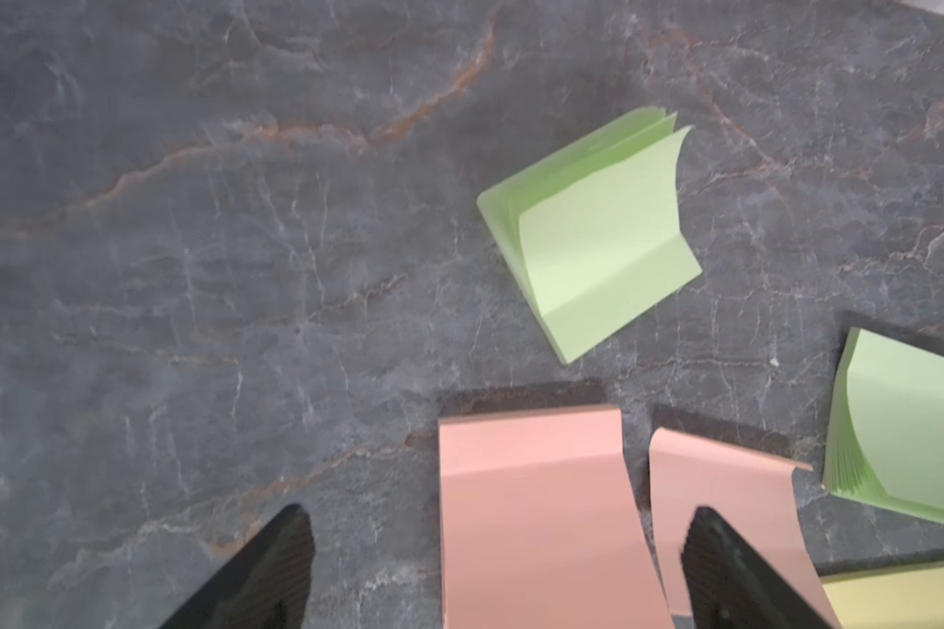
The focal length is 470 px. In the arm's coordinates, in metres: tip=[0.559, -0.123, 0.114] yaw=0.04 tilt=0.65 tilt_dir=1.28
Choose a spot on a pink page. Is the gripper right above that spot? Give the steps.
Pink page: at (545, 553)
Spot straight below the gripper: (437, 444)
Error right in the image ≈ 0.036 m
Error up in the image ≈ -0.033 m
Image right, in the arm's axes = (cos(yaw), sin(yaw)) = (cos(0.04), sin(0.04)) = (0.999, 0.040)
Image up, in the arm's axes = (-sin(yaw), cos(yaw)) = (-0.040, 0.999)
Move = error right × image right + error up × image up = 0.036 × (0.999, 0.040) + (-0.033) × (-0.040, 0.999) = (0.037, -0.032) m
Goal = tip + move = (0.559, -0.123) + (0.037, -0.032) = (0.596, -0.155) m
Length of the move = √(0.037² + (-0.032)²) = 0.049 m
Lined up (within 0.02 m)? 0.049 ≥ 0.02, so no
